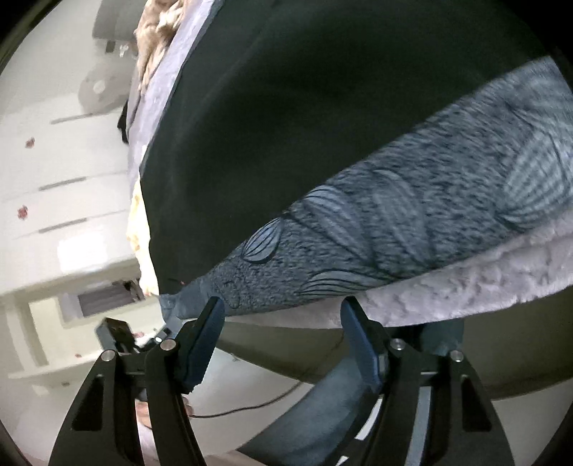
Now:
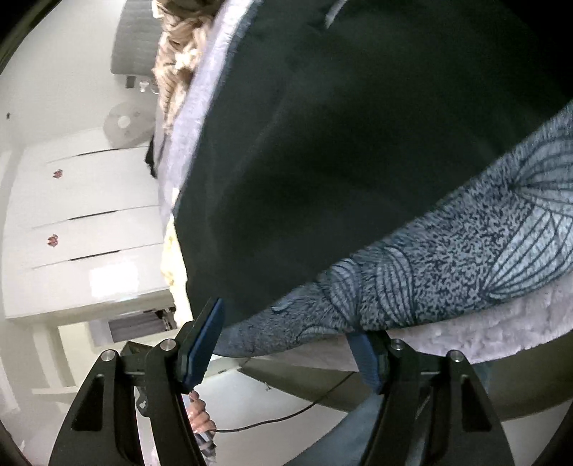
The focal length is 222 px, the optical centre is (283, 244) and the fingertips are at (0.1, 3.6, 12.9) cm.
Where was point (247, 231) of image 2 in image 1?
[213, 165]
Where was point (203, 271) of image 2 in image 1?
[165, 225]
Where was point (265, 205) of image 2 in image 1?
[233, 132]
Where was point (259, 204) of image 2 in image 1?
[226, 132]
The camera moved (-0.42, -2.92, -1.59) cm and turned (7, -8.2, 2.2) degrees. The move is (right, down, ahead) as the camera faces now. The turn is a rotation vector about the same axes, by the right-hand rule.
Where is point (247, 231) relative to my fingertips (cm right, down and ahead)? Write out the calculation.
In image 1: (213, 165)
Lens distortion: too large to triangulate
Estimated depth: about 18.3 cm
Right of the camera = (x - centre x) * depth / focal length = (247 - 283) * 18.3 / 222 = -3.0 cm
Down from the camera = (y - centre y) * depth / focal length = (231 - 244) * 18.3 / 222 = -1.1 cm
Offset = (right, down, depth) - fingertips = (-3.0, -1.1, 18.3) - (0.1, 3.6, 12.9) = (-3.1, -4.7, 5.4) cm
Would the fingertips close on that exact spot? no
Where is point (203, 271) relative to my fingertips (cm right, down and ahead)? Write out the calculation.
In image 1: (165, 225)
Lens distortion: too large to triangulate
Estimated depth: about 32.1 cm
Right of the camera: about -12.3 cm
Down from the camera: about 4.2 cm
Offset = (right, down, depth) - fingertips = (-12.3, 4.2, 32.1) - (0.1, 3.6, 12.9) = (-12.4, 0.6, 19.2) cm
Would the fingertips close on that exact spot? no
